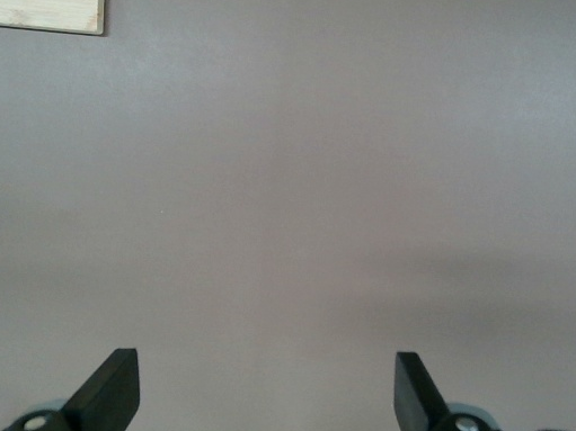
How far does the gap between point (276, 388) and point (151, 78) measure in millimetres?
459

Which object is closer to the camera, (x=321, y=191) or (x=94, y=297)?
(x=321, y=191)

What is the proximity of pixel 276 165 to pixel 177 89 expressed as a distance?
160 mm

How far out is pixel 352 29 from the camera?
0.532 metres

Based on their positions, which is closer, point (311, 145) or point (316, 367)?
point (311, 145)

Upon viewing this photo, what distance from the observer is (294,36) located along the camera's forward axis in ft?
1.761

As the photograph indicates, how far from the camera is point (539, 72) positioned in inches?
20.91

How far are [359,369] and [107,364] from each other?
534mm

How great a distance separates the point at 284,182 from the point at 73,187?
0.281 m

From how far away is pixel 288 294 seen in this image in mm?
603

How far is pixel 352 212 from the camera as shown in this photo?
577 millimetres

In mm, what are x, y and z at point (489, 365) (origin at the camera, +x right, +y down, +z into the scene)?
(285, 211, 609)

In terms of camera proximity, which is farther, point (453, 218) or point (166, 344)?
point (166, 344)

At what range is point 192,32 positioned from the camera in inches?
21.28

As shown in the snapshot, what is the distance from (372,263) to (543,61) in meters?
0.337

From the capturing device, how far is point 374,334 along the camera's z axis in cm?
60.9

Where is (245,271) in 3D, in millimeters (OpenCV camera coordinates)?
(-58, 76, 599)

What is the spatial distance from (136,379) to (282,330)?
46.4cm

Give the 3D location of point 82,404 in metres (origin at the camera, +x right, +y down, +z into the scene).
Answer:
(-0.055, 0.051, 0.119)

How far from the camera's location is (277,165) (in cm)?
57.0

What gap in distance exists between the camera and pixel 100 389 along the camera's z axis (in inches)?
4.93
